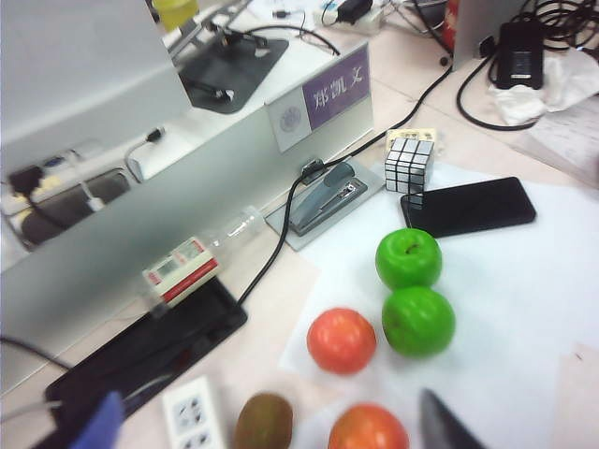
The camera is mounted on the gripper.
What gripper opening do I need for the black-and-white grid cube (mm)?
59 millimeters
I'd like the real length of the black phone seen at (498, 203), please. I need it in mm.
168 millimeters
From where this photo was taken, how far away is the apple seen at (408, 259) (mm)?
495 millimeters
distance from the apple seen at (408, 259) to the kiwi seen at (265, 423) (mm)?
236 millimeters
which of the white power strip seen at (190, 406) and the black phone seen at (498, 203) does the camera see from farther away
the black phone
Could you figure out which of the black-and-white grid cube and the kiwi is farther away?
the black-and-white grid cube
